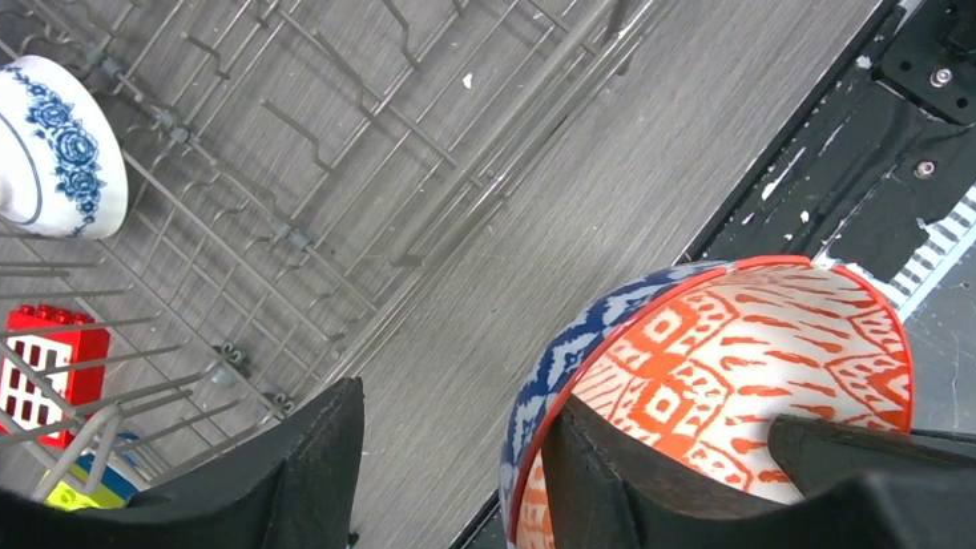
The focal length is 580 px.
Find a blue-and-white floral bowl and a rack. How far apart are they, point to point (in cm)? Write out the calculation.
Blue-and-white floral bowl: pixel (29, 142), depth: about 32.8 cm
Rack: pixel (335, 129), depth: about 42.0 cm
Difference across the image: about 16.2 cm
Depth difference = 42.0 - 32.8 = 9.2 cm
Straight-line distance = sqrt(difference across the image^2 + depth difference^2) = sqrt(16.2^2 + 9.2^2) = 18.6 cm
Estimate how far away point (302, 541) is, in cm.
8.7
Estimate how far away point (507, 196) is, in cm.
40.5
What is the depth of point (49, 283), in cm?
46.6
